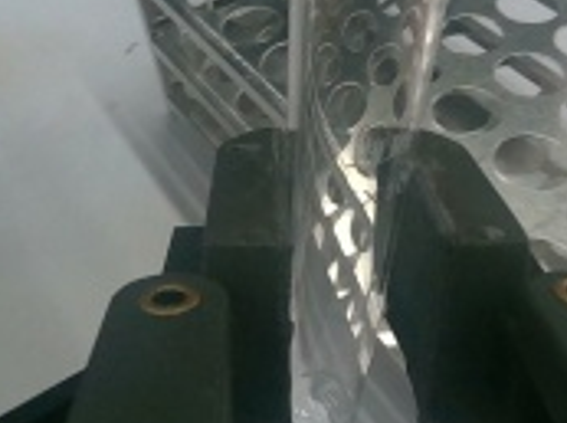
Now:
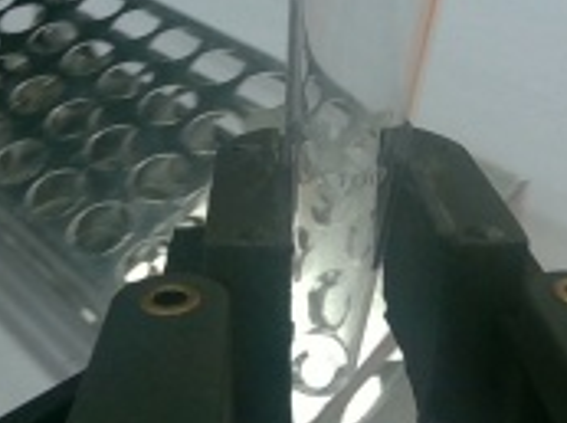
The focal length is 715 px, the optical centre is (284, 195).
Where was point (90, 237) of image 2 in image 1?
hidden
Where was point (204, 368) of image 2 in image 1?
on the gripper
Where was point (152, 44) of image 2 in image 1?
out of view
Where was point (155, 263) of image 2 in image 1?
hidden
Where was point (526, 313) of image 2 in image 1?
on the gripper
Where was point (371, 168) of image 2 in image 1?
moved
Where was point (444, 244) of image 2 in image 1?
on the gripper
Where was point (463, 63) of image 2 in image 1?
out of view
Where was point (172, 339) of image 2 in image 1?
on the gripper
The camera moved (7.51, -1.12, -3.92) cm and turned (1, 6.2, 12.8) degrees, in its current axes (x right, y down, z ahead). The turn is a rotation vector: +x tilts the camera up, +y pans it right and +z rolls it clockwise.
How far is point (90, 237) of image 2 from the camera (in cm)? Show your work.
In image 1: hidden, so can't triangulate
Depth ≈ 20.8 cm
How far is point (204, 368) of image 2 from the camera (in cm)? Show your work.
In image 1: it moves with the camera, so can't triangulate
Depth ≈ 6.2 cm
